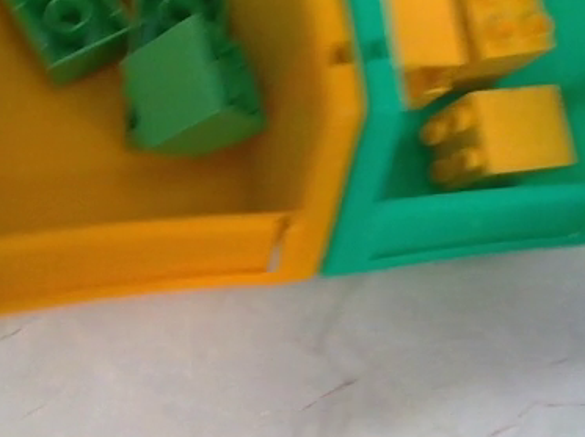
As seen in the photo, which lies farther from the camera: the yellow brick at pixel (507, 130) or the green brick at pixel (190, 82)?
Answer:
yellow brick
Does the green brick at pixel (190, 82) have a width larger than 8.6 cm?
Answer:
No.
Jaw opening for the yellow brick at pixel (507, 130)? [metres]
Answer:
0.031
